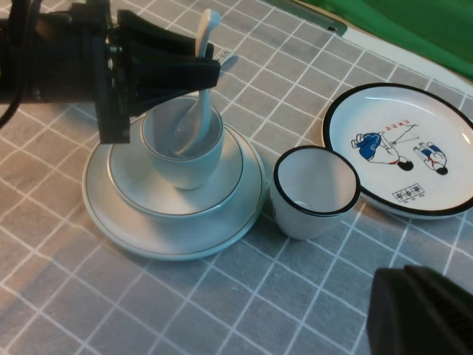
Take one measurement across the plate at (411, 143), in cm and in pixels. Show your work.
Physical size ≈ 18.7 cm
Edge pixels: (361, 86), (459, 213)
Size in pixels = √((459 - 361)² + (213 - 86)²) = 160 px
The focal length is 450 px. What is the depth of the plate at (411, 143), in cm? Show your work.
Depth = focal length · physical size / size in pixels = 450 · 18.7 / 160 = 52.6 cm
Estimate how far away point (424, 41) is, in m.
0.614
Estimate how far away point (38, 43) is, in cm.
29.3
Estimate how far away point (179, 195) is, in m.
0.416
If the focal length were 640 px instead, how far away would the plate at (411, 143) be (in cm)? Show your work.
Depth = focal length · physical size / size in pixels = 640 · 18.7 / 160 = 74.8 cm
